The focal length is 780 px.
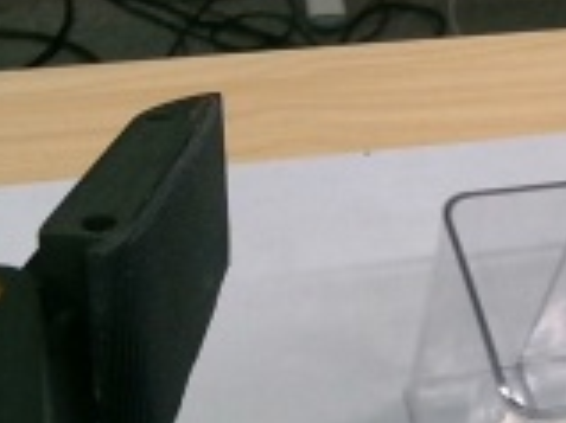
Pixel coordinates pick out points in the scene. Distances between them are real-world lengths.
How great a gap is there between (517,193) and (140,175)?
134mm

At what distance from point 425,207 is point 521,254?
113 millimetres

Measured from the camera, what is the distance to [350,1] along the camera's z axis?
4.758ft

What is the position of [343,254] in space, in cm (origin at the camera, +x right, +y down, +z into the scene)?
(2.5, 1.7, 31.3)

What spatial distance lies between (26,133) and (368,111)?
0.546ft

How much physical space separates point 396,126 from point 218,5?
116.8cm

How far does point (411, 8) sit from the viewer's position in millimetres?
1434

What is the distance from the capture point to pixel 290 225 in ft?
1.060

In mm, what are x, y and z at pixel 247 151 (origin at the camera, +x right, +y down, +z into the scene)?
(-16, -30, 380)

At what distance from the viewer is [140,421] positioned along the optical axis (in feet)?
0.265

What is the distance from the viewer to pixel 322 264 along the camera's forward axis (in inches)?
12.23

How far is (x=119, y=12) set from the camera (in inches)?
58.67

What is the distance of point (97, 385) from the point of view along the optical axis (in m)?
0.078

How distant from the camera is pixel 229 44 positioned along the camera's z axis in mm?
1410

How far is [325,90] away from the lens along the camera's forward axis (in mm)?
403

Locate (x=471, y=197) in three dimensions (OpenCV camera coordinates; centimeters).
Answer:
(4.9, -0.4, 19.6)

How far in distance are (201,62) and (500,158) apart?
0.562 ft
